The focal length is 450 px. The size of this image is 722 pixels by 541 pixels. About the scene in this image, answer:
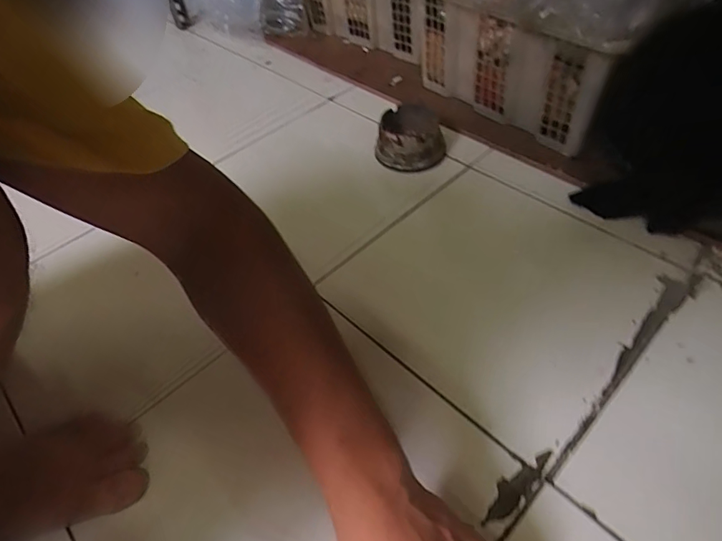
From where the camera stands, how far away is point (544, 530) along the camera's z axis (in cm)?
34.4

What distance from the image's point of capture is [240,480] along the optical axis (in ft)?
1.238

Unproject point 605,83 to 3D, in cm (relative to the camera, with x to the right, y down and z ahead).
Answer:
(30.5, -23.4, 56.8)

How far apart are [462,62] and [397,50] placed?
0.188m

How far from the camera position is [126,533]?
0.370 meters

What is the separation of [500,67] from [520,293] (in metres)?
0.320

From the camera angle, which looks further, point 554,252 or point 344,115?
point 344,115

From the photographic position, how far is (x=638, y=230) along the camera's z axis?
55.2 centimetres

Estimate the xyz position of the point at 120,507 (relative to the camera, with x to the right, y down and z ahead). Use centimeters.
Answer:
(-19.9, 19.7, 37.6)

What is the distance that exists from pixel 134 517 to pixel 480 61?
2.317 feet

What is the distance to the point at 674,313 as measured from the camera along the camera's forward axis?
470 millimetres

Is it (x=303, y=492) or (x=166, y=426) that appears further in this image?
(x=166, y=426)

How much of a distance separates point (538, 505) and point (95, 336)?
1.553ft

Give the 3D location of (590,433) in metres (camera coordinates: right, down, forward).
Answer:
(0.200, 0.142, 0.395)

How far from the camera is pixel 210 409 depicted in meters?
0.421

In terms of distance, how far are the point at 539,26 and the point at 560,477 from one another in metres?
0.513

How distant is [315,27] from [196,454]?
36.77 inches

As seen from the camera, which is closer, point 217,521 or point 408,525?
point 408,525

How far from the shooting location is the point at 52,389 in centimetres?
47.7

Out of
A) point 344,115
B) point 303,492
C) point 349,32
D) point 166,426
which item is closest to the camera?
point 303,492

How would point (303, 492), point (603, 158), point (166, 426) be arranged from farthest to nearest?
point (603, 158) > point (166, 426) > point (303, 492)

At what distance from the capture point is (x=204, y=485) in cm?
38.3

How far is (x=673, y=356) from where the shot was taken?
0.434 m
